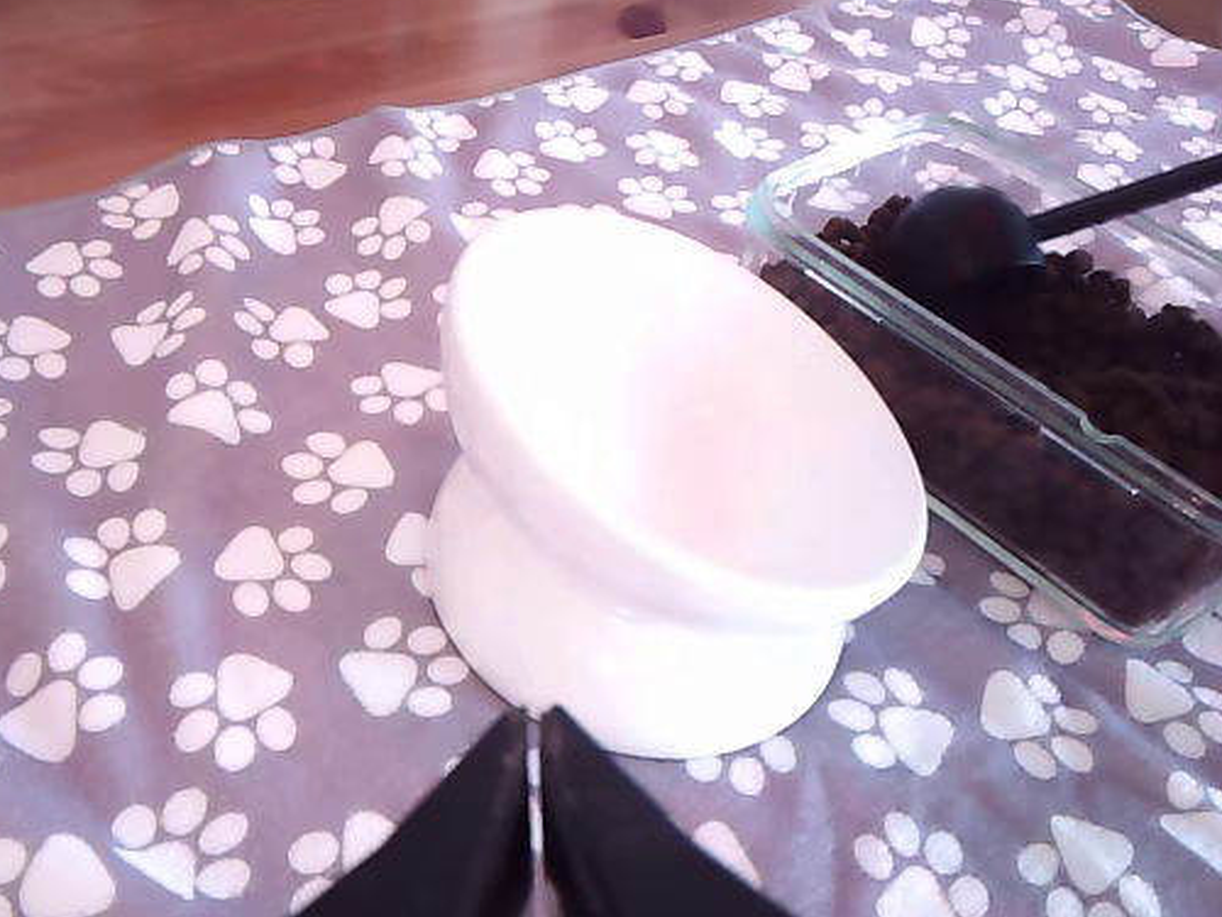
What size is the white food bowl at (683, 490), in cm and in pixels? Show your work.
Actual size ≈ 13.8 cm
Edge pixels: (487, 680), (777, 293)
Size in pixels = sqrt((777 - 487)^2 + (680 - 293)^2) = 484 px
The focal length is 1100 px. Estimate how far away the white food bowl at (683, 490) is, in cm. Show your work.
Depth = focal length * actual size / size in pixels = 1100 * 13.8 / 484 = 31.4 cm
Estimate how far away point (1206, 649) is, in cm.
32.5
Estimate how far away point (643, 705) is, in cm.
26.8
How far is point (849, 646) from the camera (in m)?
0.31
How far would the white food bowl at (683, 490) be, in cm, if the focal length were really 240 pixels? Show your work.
Depth = focal length * actual size / size in pixels = 240 * 13.8 / 484 = 6.8 cm
